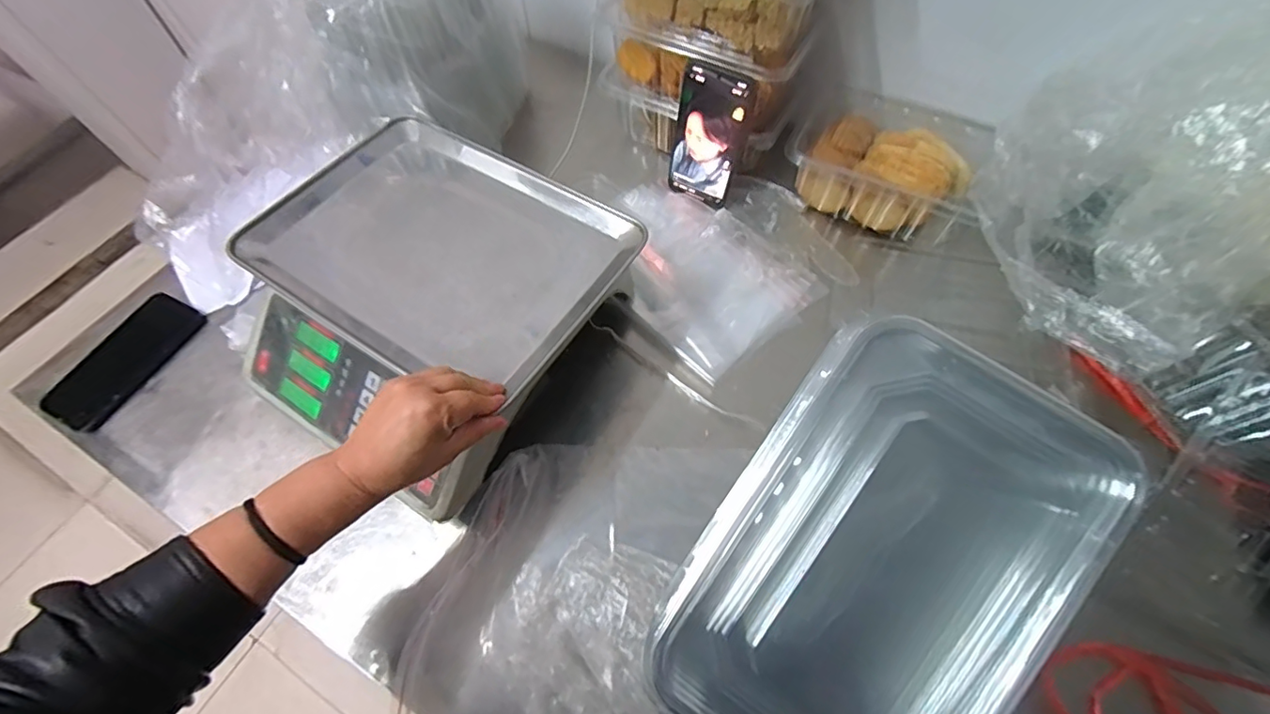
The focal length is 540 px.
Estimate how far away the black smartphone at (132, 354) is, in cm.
59.2
